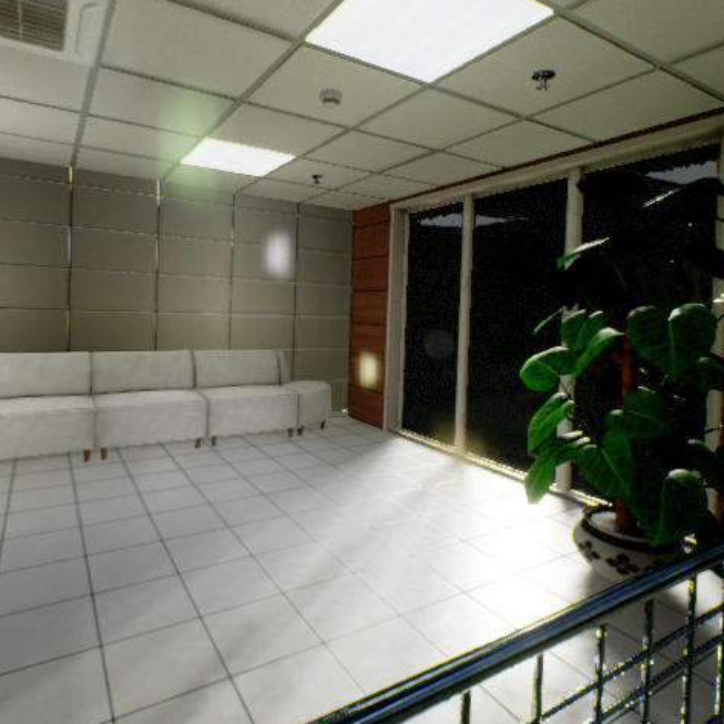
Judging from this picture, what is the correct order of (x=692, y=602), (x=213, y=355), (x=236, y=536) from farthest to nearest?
(x=213, y=355)
(x=236, y=536)
(x=692, y=602)

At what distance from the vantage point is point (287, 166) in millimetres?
5239

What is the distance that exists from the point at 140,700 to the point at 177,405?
374 cm

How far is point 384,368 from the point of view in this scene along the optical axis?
283 inches

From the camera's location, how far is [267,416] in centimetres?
628

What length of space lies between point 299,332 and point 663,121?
5027mm

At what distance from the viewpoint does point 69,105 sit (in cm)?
362

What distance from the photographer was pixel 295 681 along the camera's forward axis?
7.85 ft

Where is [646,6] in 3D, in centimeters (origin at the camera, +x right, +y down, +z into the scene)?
(142, -179, 242)

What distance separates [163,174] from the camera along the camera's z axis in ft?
18.4

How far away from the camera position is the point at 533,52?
2851 millimetres

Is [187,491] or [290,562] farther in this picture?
[187,491]

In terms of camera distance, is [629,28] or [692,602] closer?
[692,602]

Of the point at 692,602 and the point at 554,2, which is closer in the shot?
the point at 692,602

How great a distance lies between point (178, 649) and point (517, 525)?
9.15 ft

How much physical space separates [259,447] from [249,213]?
10.6 feet

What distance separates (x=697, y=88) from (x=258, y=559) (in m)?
4.37

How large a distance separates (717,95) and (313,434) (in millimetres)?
5381

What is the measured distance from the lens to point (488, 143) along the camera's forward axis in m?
4.44

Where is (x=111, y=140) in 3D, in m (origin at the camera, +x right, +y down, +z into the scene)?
(-2.44, -2.16, 4.43)

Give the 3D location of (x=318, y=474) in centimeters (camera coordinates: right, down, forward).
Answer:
(-48, 115, 520)

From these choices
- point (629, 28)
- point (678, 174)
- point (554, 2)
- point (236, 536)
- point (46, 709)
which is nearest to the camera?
point (46, 709)

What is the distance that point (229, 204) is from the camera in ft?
21.4
